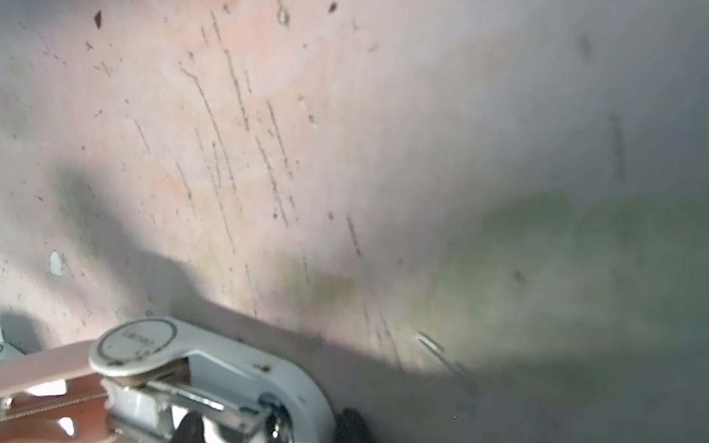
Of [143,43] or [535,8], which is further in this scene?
[143,43]

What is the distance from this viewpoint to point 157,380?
102mm

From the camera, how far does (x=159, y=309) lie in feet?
0.415

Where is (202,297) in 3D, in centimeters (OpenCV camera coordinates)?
(-4.1, 1.9, 11.5)

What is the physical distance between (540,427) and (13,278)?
214mm

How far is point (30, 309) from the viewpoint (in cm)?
17.8

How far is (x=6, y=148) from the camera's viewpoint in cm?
15.6

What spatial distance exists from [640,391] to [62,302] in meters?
0.178

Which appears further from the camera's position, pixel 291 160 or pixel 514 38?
pixel 291 160

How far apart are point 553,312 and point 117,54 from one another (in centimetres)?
11.5

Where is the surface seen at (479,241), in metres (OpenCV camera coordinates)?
(0.019, 0.003, 0.077)

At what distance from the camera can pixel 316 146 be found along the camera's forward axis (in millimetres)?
87

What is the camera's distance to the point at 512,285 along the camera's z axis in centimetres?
7.7

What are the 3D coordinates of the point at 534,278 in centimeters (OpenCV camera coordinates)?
(2.6, 0.8, 7.5)

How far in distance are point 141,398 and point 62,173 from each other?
0.084 m

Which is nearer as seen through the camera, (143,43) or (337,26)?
(337,26)

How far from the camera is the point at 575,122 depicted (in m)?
0.067

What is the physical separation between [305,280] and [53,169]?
0.112 metres

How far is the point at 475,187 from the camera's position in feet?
0.248

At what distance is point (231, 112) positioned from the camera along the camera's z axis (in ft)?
0.312

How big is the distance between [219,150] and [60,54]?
75 mm
